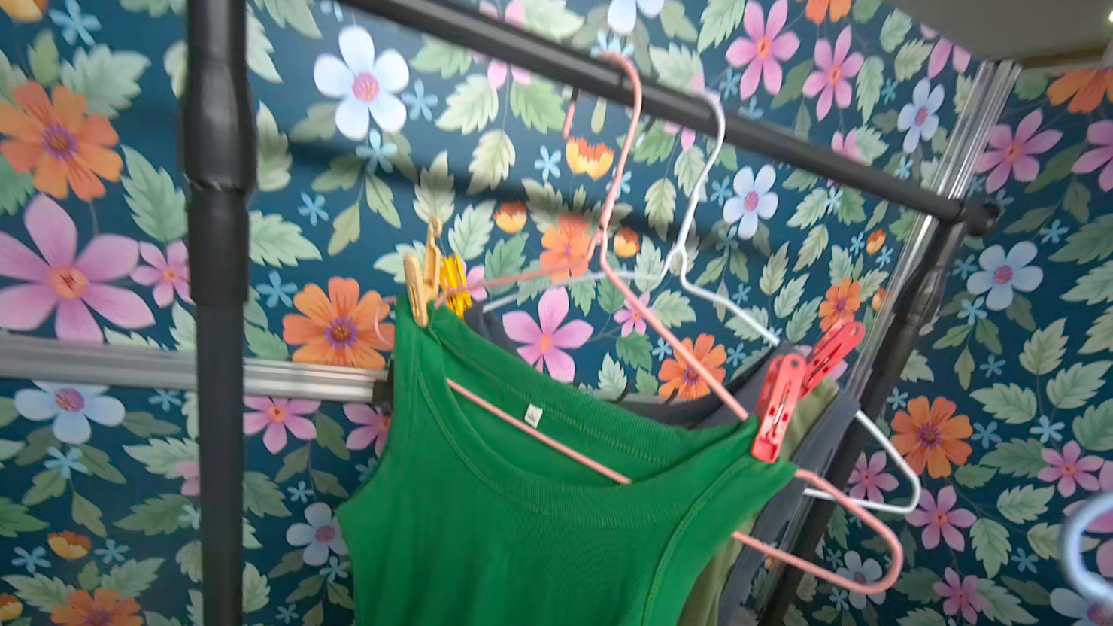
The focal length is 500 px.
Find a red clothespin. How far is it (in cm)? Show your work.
Position in the image: (780, 393)
Edge pixels: (757, 458), (795, 355)
Size in the image = √((795 - 757)² + (458 - 355)²) = 110 px
True size ≈ 5.7 cm
Depth = focal length × true size / size in the image = 500 × 5.7 / 110 = 25.9 cm
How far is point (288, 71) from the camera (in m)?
0.473
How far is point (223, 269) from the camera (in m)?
0.249
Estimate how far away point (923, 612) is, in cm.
79.7
